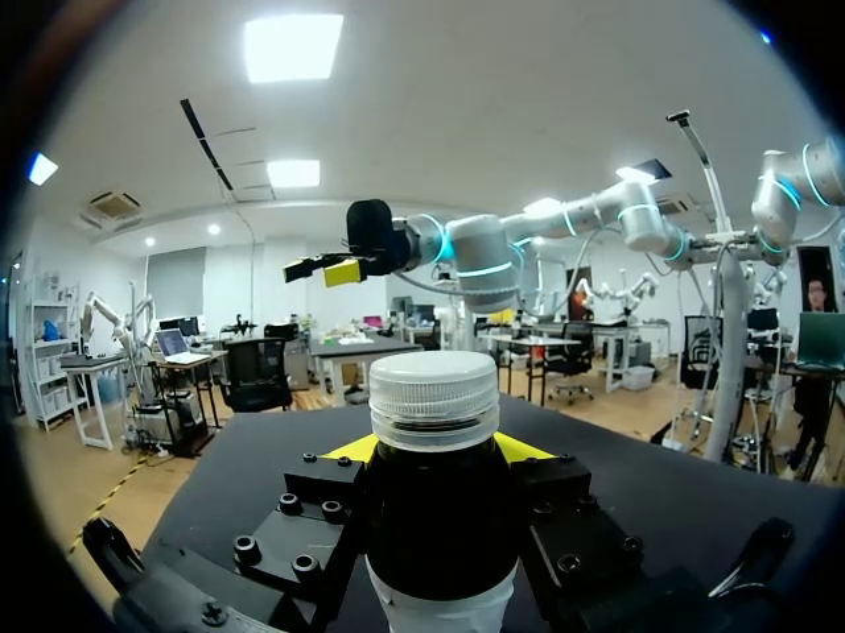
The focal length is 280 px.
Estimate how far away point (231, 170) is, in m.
1.62
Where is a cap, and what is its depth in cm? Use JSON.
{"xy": [433, 394], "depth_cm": 8.3}
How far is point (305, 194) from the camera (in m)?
2.38
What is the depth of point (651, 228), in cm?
47.3
